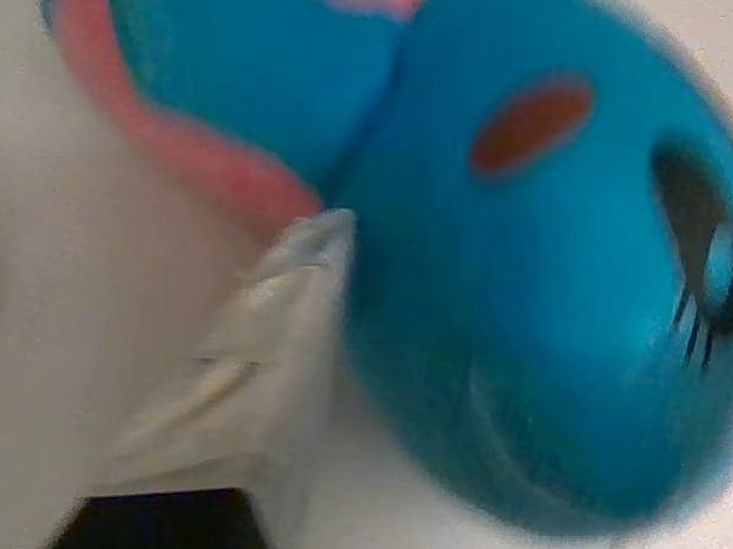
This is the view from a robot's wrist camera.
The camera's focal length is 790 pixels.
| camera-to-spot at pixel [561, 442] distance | 11.6 centimetres. |
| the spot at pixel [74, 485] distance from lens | 18.0 centimetres. |
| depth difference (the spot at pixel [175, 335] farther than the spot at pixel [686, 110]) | 6.9 centimetres. |
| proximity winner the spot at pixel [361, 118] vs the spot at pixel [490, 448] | The spot at pixel [490, 448]. |
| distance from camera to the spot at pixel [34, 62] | 22.1 centimetres. |
